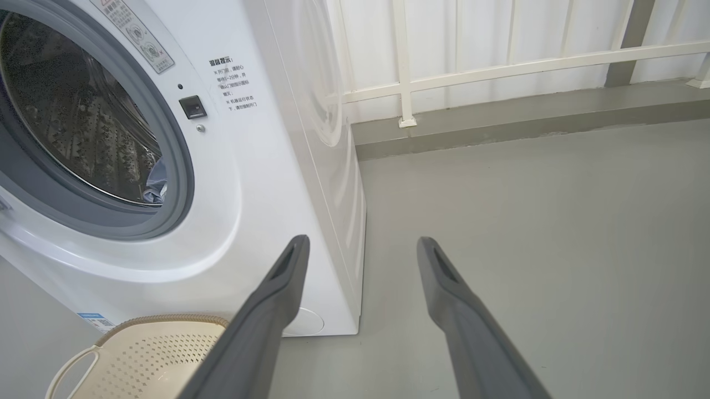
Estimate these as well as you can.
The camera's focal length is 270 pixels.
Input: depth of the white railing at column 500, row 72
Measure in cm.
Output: 91.1 cm.
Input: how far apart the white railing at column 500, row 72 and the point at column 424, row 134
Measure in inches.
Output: 13.0 in.
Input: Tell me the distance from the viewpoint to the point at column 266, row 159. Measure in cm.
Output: 27.5 cm.
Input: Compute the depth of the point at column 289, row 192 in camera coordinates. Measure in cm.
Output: 29.7 cm.
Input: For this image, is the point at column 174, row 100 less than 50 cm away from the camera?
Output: Yes.
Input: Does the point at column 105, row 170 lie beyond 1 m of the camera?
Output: No.
